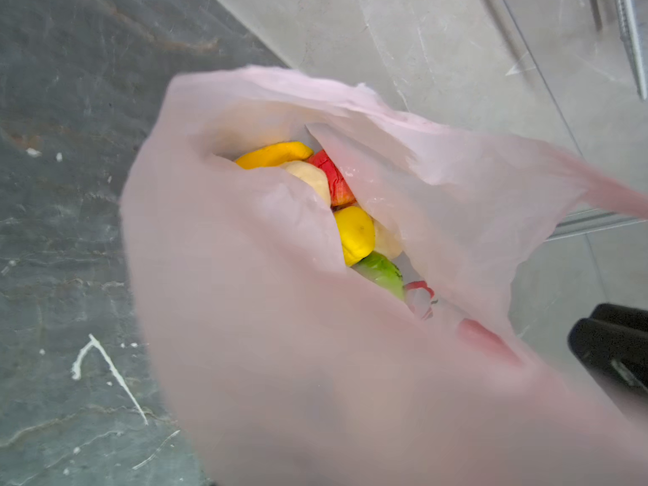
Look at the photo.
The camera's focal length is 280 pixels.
Which is nearer in depth, point (134, 85) or point (6, 124)?
point (6, 124)
From the camera's point of view, is point (204, 49) more than 20in away?
no
I need to know: is point (2, 63) nearer the camera than point (604, 128) is?
yes
Point (69, 476) — depth (inches)? A rough figure will do.
6in
Checking: how far is point (51, 210) from my camera right now (inches)? A rough figure will do.
7in
How far is point (204, 49) away from point (604, 128) (inches)? A rough figure will do.
24in
